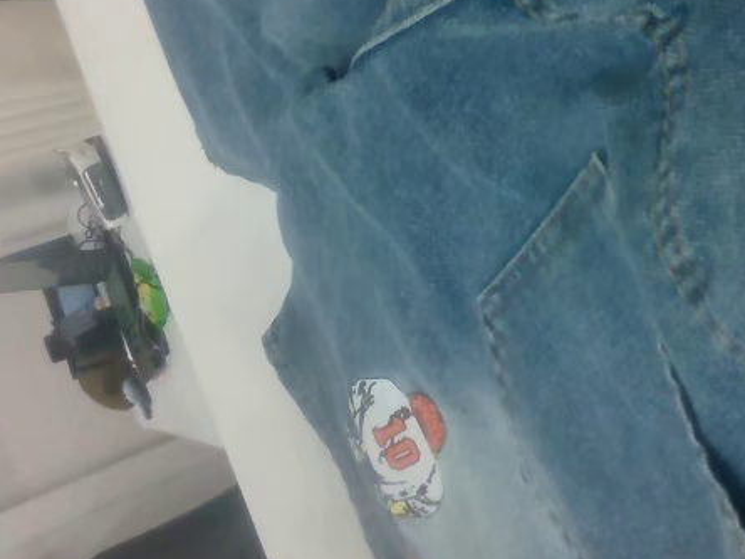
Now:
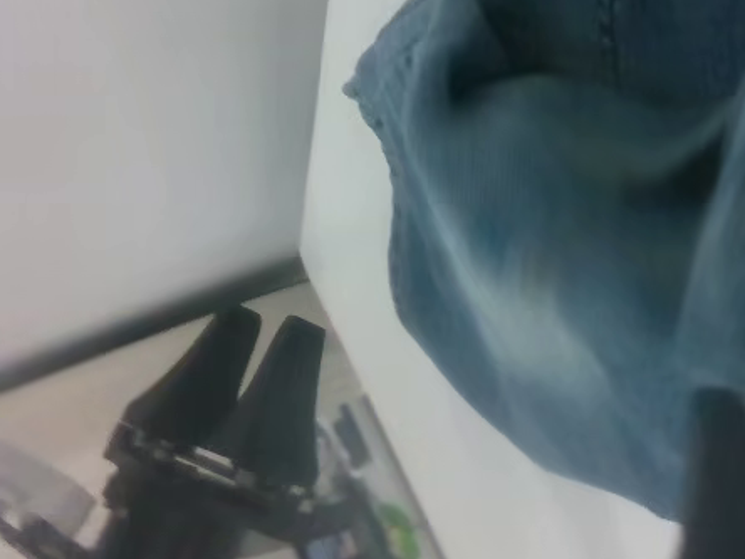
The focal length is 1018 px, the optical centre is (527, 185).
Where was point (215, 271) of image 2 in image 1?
out of view
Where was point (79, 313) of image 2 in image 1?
out of view
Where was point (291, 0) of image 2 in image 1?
out of view
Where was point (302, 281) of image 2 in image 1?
out of view
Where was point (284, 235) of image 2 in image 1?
out of view
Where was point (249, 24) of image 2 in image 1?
out of view
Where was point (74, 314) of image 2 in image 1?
out of view
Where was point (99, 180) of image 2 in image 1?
out of view
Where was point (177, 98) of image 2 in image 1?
out of view
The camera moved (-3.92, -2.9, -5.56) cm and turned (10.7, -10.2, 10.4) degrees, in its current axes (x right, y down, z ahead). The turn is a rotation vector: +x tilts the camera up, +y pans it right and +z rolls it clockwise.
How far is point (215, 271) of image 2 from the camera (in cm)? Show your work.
In image 1: out of view, so can't triangulate
Estimated depth ≈ 106.3 cm
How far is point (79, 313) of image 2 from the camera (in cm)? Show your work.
In image 1: out of view, so can't triangulate
Estimated depth ≈ 99.2 cm
